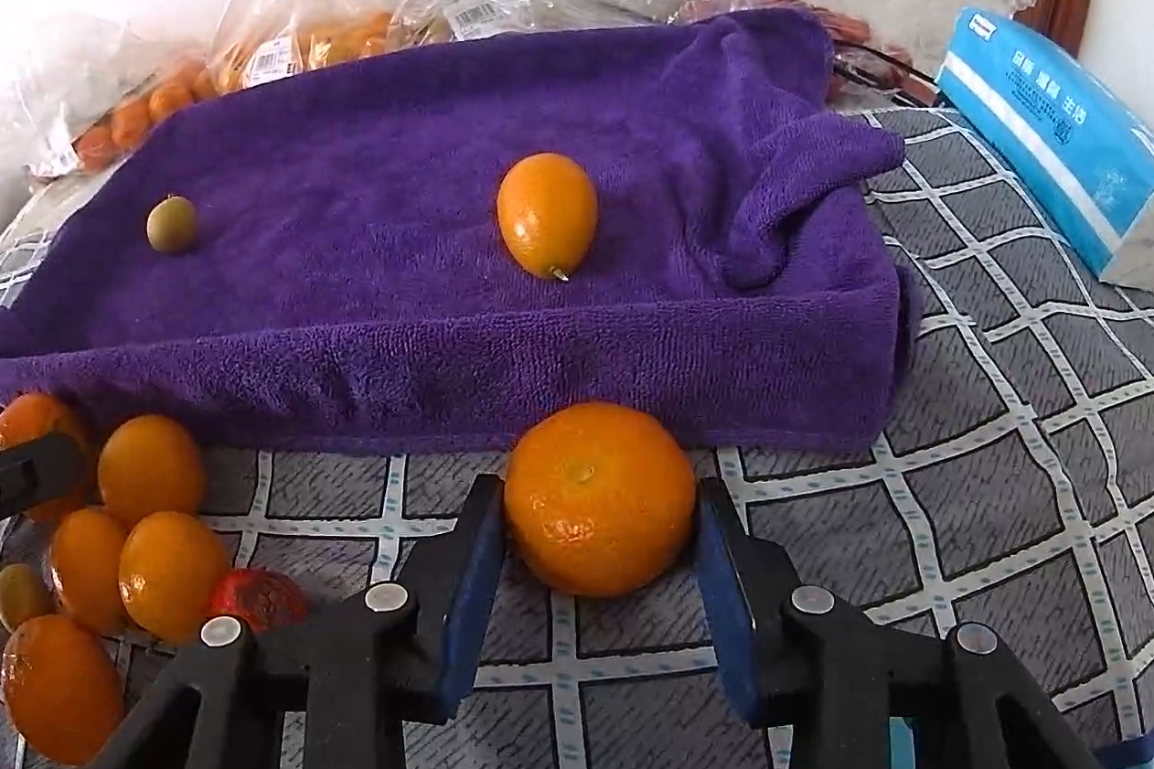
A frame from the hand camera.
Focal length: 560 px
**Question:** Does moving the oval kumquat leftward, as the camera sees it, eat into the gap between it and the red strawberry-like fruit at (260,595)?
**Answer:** yes

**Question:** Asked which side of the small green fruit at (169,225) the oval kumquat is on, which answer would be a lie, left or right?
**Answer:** left

